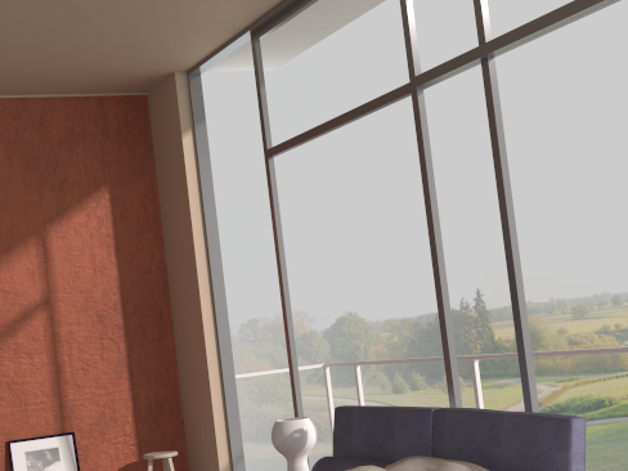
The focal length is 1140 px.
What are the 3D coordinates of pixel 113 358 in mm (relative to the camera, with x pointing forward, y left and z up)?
(7848, 1392, -855)

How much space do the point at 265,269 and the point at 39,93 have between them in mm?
17304

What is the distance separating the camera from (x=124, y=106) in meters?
8.12

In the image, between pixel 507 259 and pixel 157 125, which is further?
pixel 157 125

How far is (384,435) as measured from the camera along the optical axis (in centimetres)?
489

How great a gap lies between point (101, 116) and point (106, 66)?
78 centimetres

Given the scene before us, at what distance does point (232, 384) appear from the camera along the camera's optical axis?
7.57 meters

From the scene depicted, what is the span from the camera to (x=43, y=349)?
7.63 metres

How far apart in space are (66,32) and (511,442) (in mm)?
3676

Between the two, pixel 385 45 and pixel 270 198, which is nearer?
pixel 270 198

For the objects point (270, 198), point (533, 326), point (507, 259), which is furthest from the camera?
point (533, 326)

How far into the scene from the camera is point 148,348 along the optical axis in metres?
7.97

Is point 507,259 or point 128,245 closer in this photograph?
point 507,259

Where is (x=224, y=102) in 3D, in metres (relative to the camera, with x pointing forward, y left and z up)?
(25.41, 1.99, 2.95)

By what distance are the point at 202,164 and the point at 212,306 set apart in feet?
3.16

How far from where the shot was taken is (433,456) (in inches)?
179

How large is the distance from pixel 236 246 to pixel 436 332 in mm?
4774

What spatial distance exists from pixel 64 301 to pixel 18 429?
918mm

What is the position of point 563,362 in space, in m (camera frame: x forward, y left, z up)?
(23.54, -5.05, -2.59)

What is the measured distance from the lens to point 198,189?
767 cm

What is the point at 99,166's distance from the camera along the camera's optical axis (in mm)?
7977

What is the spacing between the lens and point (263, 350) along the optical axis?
24910 mm

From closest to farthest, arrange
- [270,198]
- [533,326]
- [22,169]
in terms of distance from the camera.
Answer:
[270,198]
[22,169]
[533,326]
